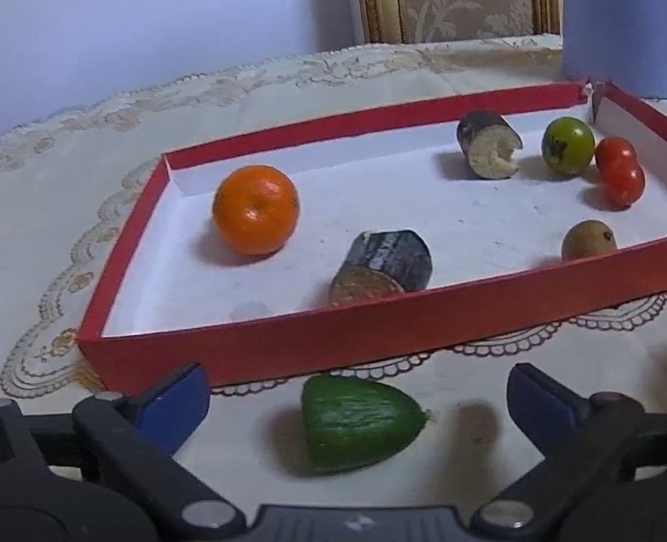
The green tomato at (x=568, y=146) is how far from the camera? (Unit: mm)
268
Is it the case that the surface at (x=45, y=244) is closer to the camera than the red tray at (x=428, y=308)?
no
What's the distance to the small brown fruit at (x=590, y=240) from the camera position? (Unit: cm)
19.6
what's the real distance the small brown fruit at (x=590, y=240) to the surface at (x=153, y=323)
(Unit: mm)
204
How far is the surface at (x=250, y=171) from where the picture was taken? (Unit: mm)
253
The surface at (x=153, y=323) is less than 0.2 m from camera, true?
no
